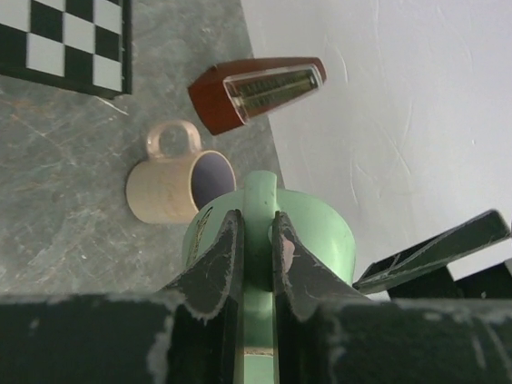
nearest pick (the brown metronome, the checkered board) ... the checkered board
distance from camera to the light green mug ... 16.1 centimetres
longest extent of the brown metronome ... 19.2 centimetres
